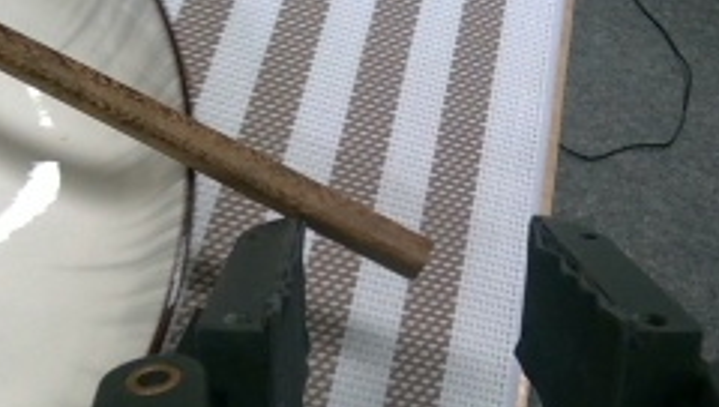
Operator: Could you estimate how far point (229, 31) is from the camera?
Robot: Looks like 0.16 m.
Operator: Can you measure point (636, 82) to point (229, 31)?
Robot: Looks like 0.99 m.
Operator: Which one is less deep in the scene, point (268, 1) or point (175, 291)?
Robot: The closer one is point (175, 291).
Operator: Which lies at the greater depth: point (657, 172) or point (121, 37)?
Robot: Point (657, 172) is further away.
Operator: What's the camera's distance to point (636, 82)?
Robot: I'd estimate 1.02 m.
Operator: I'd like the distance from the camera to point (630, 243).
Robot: About 0.91 m from the camera.
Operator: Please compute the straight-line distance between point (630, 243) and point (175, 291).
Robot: It's about 0.91 m.
